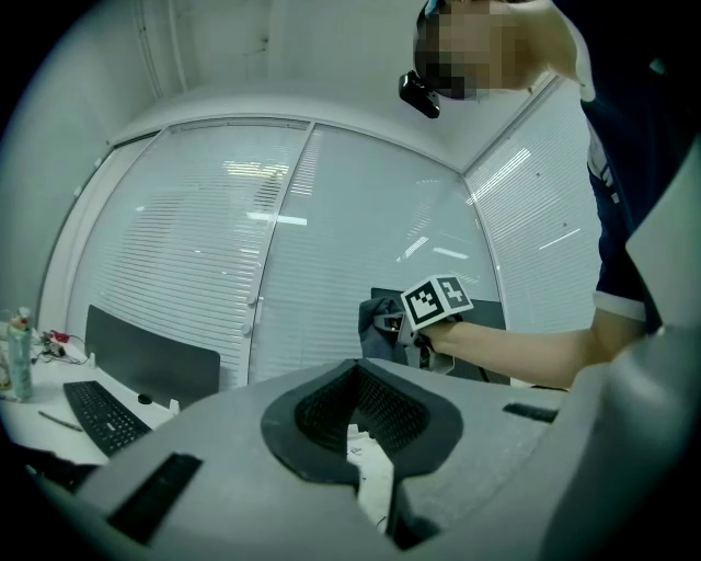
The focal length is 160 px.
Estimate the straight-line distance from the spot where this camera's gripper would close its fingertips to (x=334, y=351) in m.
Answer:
0.472

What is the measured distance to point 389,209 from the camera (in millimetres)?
788

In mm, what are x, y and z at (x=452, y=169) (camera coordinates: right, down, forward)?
(875, -955, 1158)

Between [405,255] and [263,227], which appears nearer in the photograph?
[263,227]

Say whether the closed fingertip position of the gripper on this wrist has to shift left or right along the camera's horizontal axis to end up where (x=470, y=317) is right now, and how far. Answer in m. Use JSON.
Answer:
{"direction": "right", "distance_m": 0.394}

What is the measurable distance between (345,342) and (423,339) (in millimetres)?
346

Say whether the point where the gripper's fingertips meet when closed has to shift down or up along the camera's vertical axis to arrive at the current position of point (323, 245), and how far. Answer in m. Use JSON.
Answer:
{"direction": "up", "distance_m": 0.182}

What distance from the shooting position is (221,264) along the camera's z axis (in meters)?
0.511

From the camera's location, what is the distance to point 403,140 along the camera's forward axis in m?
1.054

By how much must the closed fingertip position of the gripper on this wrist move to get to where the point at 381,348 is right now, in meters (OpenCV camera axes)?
(0.056, 0.100, 0.231)

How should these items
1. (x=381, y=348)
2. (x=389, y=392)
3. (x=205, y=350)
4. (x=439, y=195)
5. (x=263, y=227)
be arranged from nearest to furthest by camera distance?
(x=389, y=392) → (x=381, y=348) → (x=205, y=350) → (x=263, y=227) → (x=439, y=195)

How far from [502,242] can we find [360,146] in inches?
44.20

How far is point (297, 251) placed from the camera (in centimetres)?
60.4

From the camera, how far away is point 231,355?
1.424ft

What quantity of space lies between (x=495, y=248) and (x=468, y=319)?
2.567 feet

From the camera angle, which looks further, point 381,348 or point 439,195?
point 439,195

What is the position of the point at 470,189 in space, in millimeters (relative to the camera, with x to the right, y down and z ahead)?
(969, -738, 1094)

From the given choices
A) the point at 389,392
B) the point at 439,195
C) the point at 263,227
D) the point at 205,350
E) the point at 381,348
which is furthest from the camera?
the point at 439,195

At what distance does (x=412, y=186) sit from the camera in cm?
90.6

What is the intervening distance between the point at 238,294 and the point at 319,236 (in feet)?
1.217

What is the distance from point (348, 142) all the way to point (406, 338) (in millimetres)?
1180

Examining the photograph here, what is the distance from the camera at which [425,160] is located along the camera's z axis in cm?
107.7

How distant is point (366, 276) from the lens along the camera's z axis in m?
0.646

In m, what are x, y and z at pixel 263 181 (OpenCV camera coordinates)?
(-0.416, -0.457, 0.656)

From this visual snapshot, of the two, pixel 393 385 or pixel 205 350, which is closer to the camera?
pixel 393 385

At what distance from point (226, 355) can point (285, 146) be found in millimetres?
1060

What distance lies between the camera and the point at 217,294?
1.573 ft
